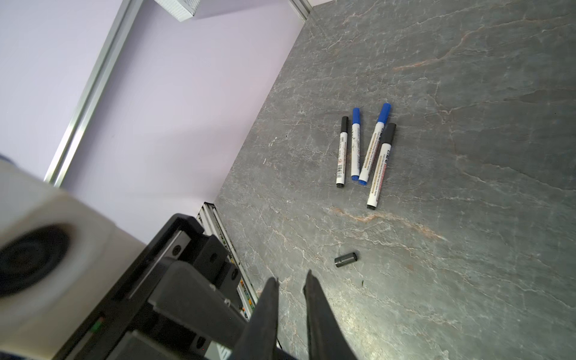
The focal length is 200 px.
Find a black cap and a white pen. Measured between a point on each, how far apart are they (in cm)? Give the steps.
Black cap: pixel (345, 118), depth ≈ 40.5 cm
White pen: pixel (391, 128), depth ≈ 33.1 cm
Difference across the image ≈ 6.5 cm
Depth difference = 40.5 - 33.1 = 7.4 cm
Total distance = √(difference across the image² + depth difference²) = √(6.5² + 7.4²) = 9.8 cm
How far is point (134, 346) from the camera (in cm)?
8.5
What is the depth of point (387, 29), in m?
0.412
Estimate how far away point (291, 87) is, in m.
0.593
